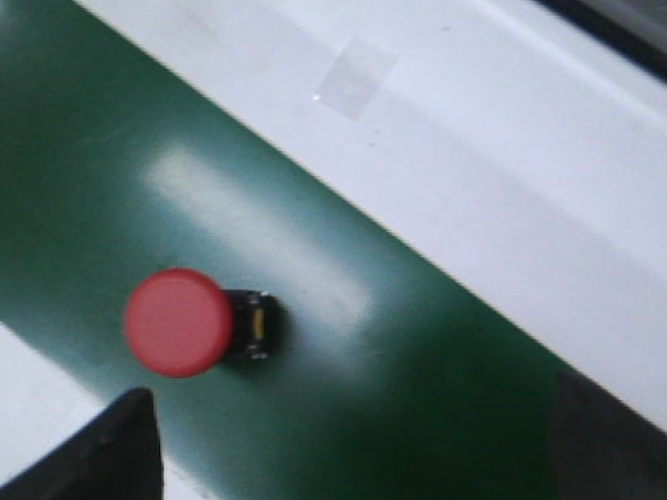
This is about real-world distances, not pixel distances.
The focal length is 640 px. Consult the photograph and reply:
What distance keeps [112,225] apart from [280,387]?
0.112m

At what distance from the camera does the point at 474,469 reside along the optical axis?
10.81 inches

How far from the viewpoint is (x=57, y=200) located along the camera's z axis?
31.7 cm

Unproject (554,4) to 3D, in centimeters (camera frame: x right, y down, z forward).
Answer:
(12.8, -14.2, 37.4)

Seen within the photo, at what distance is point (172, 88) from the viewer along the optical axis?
0.317 m

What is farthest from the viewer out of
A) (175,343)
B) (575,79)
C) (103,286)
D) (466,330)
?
(575,79)

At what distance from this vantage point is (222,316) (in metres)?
0.194

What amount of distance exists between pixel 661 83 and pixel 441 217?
0.143 meters

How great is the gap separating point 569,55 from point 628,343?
16.4 cm

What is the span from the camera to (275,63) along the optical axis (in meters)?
0.385

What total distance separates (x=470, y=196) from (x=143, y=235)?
0.579 ft

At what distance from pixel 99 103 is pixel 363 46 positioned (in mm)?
153

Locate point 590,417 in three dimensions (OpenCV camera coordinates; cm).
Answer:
(3.8, 2.5, 9.6)

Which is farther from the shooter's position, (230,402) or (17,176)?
(17,176)

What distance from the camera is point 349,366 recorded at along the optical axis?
0.286 meters

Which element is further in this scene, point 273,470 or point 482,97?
point 482,97

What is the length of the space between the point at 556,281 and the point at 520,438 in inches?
4.23

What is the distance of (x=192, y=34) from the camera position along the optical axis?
0.393m

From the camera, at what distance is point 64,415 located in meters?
0.377

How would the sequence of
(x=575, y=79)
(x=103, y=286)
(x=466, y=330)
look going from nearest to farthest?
(x=466, y=330) → (x=103, y=286) → (x=575, y=79)

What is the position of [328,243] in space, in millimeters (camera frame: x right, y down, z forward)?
(-2, -3, 295)

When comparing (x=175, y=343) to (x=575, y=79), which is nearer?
(x=175, y=343)

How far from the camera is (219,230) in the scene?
304 mm
